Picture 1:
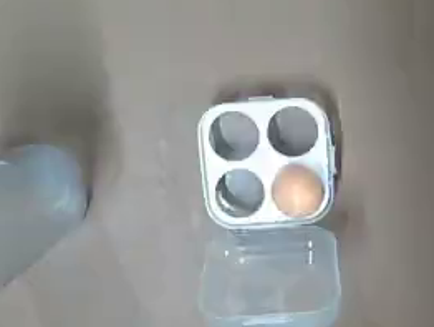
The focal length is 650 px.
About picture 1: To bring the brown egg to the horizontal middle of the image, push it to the left.
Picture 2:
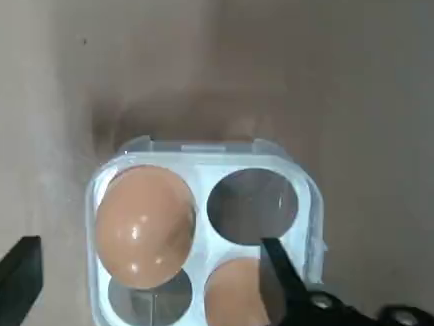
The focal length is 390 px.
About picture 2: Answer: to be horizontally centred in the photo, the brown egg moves right.
